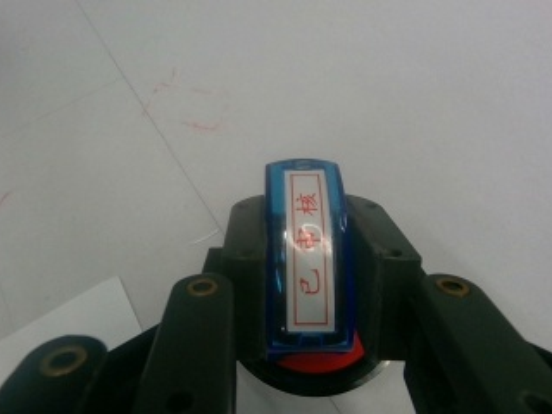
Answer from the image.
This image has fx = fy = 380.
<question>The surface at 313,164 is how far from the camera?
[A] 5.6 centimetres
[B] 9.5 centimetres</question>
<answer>B</answer>
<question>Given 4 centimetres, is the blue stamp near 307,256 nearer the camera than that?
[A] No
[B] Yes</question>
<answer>A</answer>
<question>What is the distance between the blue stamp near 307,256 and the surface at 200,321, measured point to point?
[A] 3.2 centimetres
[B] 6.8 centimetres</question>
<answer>A</answer>
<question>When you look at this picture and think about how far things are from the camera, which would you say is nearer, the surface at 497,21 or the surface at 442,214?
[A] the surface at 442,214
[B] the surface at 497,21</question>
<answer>A</answer>
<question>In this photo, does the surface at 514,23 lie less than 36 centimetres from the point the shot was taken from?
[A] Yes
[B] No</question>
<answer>A</answer>
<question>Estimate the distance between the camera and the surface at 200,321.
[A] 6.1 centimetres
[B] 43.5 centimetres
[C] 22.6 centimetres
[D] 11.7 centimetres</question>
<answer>A</answer>
